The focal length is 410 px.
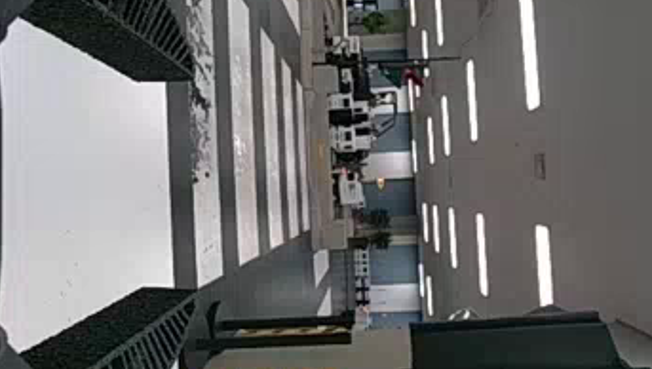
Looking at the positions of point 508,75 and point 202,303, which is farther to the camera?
point 508,75

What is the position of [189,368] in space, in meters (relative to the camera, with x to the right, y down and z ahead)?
(-0.723, 0.975, 2.223)

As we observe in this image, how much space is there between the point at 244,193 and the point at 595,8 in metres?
2.964

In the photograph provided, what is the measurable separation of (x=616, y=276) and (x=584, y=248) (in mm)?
453

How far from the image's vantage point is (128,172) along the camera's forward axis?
21.29 inches

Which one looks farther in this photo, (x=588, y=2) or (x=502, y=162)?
(x=502, y=162)

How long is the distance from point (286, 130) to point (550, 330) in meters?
4.054

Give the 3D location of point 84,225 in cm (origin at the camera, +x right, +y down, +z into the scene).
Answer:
(-26.1, 4.4, 45.8)

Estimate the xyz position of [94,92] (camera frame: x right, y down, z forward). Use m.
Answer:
(-0.265, -0.106, 0.483)

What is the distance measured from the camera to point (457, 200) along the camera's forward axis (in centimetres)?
792.3

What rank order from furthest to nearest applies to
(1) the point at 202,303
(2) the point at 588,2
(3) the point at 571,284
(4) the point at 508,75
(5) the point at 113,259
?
(4) the point at 508,75
(3) the point at 571,284
(2) the point at 588,2
(1) the point at 202,303
(5) the point at 113,259

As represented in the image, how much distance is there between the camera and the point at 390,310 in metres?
11.301

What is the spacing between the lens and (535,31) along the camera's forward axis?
12.695 feet

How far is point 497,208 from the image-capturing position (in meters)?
5.414

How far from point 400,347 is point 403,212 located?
8640 mm

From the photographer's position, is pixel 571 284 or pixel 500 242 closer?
pixel 571 284

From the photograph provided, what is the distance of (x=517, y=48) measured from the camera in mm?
4361

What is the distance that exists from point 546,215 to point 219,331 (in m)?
3.086

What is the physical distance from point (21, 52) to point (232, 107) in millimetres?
2919

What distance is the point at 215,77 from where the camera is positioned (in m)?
2.908

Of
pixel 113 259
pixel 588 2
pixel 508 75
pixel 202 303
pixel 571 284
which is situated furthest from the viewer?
pixel 508 75

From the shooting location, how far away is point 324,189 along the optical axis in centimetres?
732.9

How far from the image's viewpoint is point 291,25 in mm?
5889
